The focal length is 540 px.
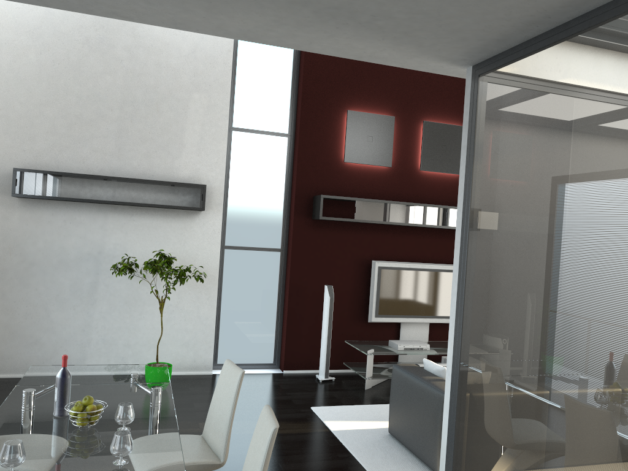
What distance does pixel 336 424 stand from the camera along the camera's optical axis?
17.0 ft

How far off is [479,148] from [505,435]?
131cm

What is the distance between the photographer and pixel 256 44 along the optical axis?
6931 mm

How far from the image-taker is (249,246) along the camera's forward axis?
698cm

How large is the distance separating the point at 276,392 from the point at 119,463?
12.4ft

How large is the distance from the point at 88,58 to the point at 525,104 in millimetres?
5346

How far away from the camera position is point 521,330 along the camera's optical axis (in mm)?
2264

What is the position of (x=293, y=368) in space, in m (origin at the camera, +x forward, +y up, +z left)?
(6.97, -1.70, 0.26)

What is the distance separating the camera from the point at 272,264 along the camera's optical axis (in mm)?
7072

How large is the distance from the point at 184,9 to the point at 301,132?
15.4 ft

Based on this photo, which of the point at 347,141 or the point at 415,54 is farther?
the point at 347,141

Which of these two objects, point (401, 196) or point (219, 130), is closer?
point (219, 130)

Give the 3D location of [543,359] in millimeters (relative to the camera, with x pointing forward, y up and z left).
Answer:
(2130, -486, -900)

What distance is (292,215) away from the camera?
22.9 ft

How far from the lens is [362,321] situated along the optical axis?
7.24 meters

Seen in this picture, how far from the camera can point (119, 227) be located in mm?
6292

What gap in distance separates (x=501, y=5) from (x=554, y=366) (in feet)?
4.49

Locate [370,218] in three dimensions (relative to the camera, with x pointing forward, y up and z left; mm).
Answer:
(6917, 222, -714)

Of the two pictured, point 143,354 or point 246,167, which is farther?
point 246,167

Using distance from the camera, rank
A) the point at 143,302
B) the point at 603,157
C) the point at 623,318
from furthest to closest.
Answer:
the point at 143,302
the point at 603,157
the point at 623,318

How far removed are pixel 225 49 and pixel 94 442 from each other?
5144 mm

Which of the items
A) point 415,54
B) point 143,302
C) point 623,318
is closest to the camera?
point 623,318

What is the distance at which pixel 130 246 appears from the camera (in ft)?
20.8
